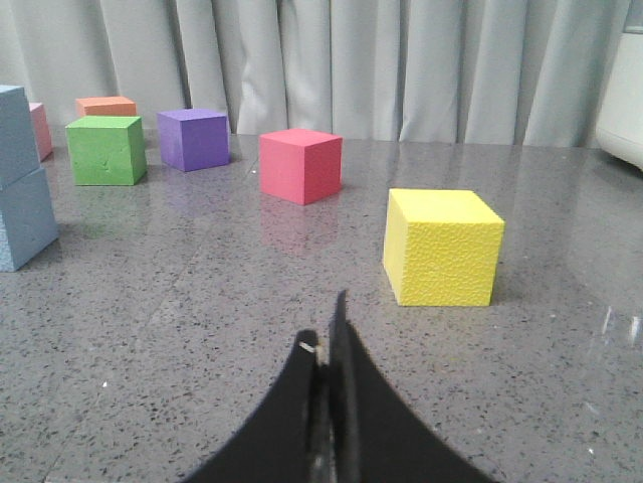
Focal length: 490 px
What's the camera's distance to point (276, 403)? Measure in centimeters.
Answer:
8 centimeters.
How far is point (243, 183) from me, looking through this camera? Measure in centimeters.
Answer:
55 centimeters.
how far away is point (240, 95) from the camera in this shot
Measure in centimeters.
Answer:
77 centimeters.
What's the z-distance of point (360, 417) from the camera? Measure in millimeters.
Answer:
77 millimeters.
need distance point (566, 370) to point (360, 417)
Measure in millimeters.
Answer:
231 millimeters.
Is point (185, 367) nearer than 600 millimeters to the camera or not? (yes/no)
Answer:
Yes.
